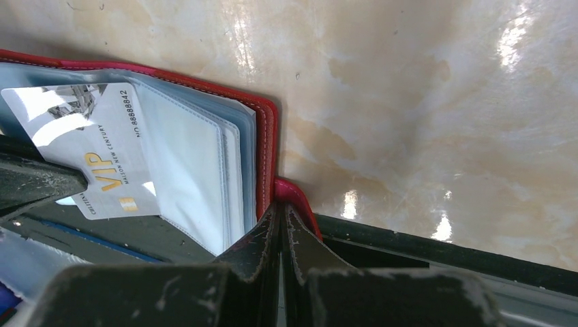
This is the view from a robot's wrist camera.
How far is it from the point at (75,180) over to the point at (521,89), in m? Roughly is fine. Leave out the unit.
0.19

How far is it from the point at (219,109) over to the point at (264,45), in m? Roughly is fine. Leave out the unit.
0.03

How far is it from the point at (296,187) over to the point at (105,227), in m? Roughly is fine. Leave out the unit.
0.21

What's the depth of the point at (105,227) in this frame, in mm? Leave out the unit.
254

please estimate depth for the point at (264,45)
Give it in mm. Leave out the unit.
102

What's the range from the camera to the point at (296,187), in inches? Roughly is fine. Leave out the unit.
5

